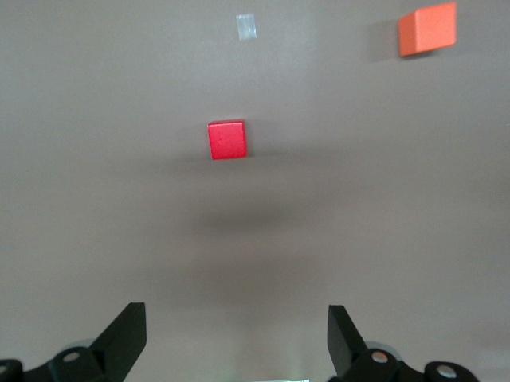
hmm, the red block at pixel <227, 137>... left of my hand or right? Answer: left
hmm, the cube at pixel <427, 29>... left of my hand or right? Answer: right
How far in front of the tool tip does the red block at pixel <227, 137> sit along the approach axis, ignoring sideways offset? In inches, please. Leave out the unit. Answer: 10.6
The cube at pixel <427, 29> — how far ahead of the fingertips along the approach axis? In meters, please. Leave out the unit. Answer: 0.248
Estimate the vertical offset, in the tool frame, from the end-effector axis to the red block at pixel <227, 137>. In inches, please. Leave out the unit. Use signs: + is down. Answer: -4.6
